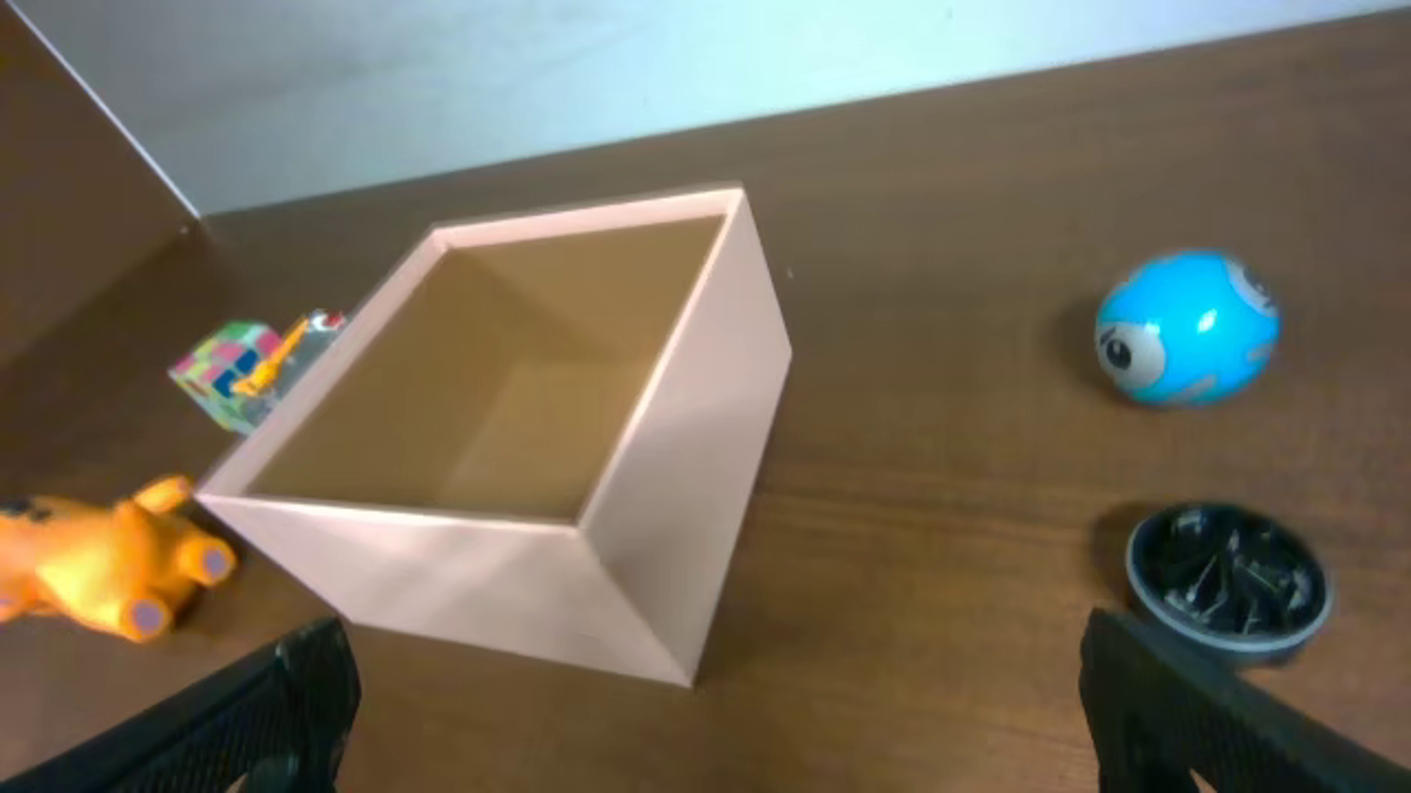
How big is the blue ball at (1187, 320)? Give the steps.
Real size ≈ 5.8 cm
Edge pixels: (1187, 252), (1187, 404)
Apparent size = 404 − 252 = 152 px
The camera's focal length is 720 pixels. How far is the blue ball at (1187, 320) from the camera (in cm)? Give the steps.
Depth = focal length × real size ÷ apparent size = 720 × 5.8 ÷ 152 = 27.5 cm
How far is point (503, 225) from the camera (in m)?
0.38
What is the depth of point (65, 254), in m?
0.84
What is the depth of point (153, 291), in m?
0.81
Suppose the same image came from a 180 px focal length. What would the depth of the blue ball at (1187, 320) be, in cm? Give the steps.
Depth = focal length × real size ÷ apparent size = 180 × 5.8 ÷ 152 = 6.9 cm
